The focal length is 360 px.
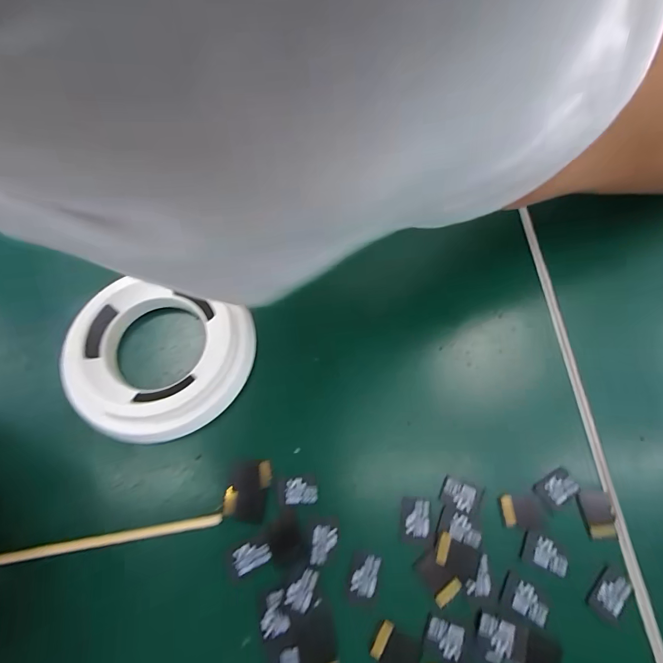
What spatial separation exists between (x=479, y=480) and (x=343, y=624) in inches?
2.57

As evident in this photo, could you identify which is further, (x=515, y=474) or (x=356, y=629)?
(x=515, y=474)

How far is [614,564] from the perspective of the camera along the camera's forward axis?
4.68 inches

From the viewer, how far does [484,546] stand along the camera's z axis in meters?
0.120

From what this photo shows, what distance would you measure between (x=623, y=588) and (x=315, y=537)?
10.1 centimetres

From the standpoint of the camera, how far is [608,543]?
121 mm

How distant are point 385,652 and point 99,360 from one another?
13.9 cm

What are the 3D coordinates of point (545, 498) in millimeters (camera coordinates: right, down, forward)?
(76, 60, 126)

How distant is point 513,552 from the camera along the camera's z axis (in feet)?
0.393

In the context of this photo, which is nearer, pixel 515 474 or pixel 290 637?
pixel 290 637

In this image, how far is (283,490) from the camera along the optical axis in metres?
0.125

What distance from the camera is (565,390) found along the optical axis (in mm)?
146

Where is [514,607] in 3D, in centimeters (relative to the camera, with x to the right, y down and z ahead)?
(5.9, 8.9, 11.4)

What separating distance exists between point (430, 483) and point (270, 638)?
7.1 cm

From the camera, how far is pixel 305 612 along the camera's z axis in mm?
110

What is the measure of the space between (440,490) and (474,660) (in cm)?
4.8

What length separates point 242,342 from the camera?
0.141 meters

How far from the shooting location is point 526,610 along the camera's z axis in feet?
0.370

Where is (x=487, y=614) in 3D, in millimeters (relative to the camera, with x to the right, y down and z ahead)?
(49, 90, 111)

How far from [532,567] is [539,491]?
2.5 centimetres
